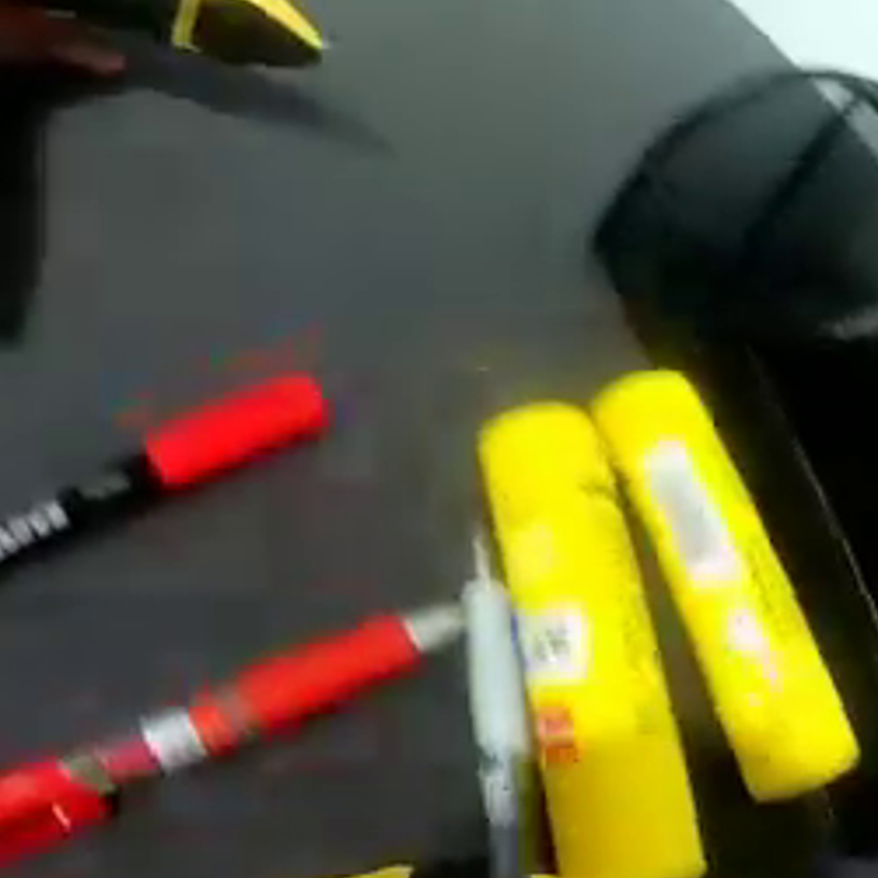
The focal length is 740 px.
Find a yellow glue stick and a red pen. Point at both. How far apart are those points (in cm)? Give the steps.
Yellow glue stick: at (610, 757), depth ~ 14.0 cm
Red pen: at (12, 816), depth ~ 11.5 cm
Difference across the image ~ 11.7 cm
Depth difference = 14.0 - 11.5 = 2.5 cm
Total distance = sqrt(difference across the image**2 + depth difference**2) = sqrt(11.7**2 + 2.5**2) = 12.0 cm
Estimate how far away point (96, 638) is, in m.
0.143
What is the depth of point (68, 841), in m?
0.123
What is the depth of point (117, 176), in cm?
20.1
